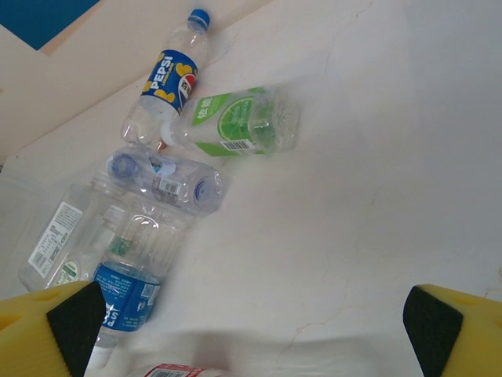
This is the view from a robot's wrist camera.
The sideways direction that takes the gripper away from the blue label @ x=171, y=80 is right.
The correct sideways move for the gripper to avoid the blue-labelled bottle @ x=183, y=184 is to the right.
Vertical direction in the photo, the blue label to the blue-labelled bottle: down.
